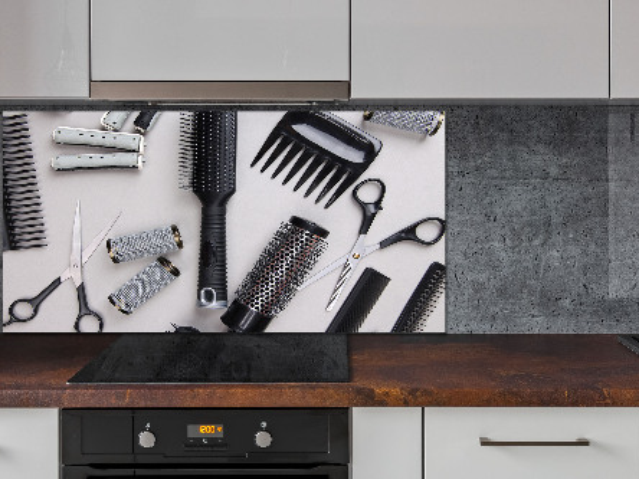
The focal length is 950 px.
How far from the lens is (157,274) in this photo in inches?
91.0

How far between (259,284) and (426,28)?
0.75 metres

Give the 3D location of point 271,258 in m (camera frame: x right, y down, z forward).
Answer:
(-0.12, 0.05, 2.30)

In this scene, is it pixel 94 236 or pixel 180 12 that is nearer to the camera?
pixel 180 12

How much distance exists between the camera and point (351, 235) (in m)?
2.29

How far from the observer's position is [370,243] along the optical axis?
2.29 meters

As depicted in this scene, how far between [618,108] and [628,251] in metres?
0.35

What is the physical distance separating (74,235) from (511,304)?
3.53 ft

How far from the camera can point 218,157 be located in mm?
2289

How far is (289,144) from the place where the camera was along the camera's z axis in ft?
7.52

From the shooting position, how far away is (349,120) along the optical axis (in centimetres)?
227

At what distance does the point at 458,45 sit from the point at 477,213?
1.65 ft

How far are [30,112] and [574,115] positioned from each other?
131cm

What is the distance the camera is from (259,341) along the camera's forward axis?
220cm

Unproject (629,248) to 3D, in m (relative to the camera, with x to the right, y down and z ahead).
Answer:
(0.76, 0.02, 2.29)

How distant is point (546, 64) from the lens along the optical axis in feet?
6.31

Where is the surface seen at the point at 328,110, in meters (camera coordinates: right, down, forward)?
(0.02, -0.31, 2.26)

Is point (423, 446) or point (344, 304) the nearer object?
point (423, 446)

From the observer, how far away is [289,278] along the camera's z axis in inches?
90.6

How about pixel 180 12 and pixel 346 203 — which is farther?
pixel 346 203

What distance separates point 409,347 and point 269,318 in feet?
1.23
